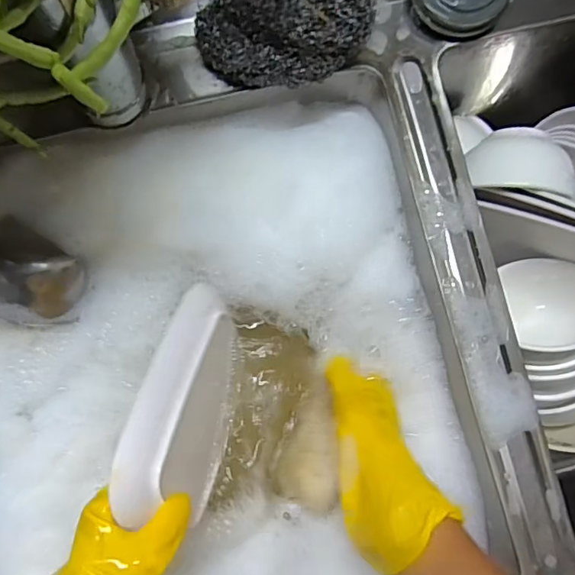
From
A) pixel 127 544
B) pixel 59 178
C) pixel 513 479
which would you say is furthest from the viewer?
pixel 59 178

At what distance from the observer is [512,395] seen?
39.8 cm

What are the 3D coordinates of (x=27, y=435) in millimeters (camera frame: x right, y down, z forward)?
(-235, 134, 416)

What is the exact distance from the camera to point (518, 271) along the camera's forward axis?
52.3cm

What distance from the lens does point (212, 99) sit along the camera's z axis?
434mm

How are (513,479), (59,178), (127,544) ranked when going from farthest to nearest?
(59,178) → (513,479) → (127,544)

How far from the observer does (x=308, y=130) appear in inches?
17.67

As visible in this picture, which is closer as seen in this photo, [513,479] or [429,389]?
[513,479]

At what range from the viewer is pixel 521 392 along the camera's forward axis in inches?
15.69

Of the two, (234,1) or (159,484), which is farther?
(234,1)

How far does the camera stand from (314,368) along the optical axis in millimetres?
466

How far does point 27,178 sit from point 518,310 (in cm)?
48.9

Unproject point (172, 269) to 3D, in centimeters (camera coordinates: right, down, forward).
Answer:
(-10.5, -1.5, 44.3)

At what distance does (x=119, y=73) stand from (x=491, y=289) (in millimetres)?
335

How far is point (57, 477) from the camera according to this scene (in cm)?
41.6

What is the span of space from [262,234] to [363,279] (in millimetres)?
99

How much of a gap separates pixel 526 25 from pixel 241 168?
11.16 inches

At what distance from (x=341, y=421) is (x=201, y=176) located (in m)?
0.244

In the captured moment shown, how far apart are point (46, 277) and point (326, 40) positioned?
1.015ft

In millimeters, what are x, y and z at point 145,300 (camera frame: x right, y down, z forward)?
(-130, 13, 441)

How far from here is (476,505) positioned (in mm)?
421

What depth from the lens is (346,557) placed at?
428mm

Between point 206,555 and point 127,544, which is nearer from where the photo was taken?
point 127,544
